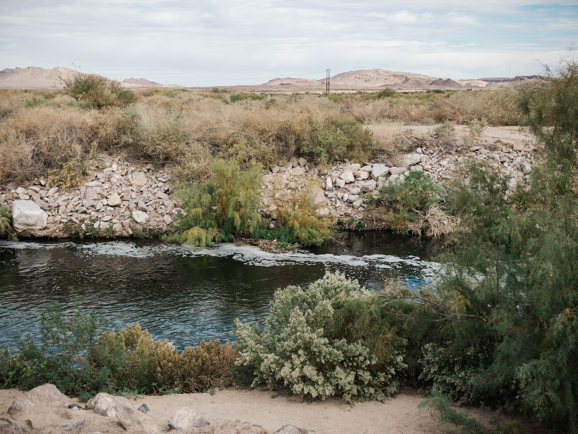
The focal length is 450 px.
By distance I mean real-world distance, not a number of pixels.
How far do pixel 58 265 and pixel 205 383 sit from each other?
8217 mm

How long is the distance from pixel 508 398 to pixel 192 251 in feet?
35.9

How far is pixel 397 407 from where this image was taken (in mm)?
6003

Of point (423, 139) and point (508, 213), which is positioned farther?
point (423, 139)

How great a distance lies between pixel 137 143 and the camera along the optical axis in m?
19.9

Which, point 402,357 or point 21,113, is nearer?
point 402,357

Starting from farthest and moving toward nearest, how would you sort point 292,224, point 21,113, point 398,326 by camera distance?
point 21,113
point 292,224
point 398,326

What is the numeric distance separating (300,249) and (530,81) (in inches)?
371

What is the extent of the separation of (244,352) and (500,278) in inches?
147

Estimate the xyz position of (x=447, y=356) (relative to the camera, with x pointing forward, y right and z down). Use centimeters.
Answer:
(634, 224, 197)

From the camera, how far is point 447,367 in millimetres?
6306

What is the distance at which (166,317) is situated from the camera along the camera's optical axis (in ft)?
32.0

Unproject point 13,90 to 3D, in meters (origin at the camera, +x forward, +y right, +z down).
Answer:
(45.84, -28.49, -13.07)

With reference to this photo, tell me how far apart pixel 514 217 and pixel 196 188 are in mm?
11866

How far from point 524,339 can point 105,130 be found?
19105 millimetres

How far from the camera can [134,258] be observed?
1400 centimetres

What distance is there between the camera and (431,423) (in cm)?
546

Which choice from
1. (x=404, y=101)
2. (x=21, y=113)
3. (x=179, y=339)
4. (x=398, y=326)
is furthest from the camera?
(x=404, y=101)

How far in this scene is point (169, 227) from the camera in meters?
16.4

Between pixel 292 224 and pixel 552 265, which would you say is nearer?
pixel 552 265

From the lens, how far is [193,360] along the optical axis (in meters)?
7.22

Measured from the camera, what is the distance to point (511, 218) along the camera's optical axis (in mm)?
5747

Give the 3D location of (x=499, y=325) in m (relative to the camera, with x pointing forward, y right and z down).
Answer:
(5.22, 2.44, 1.26)
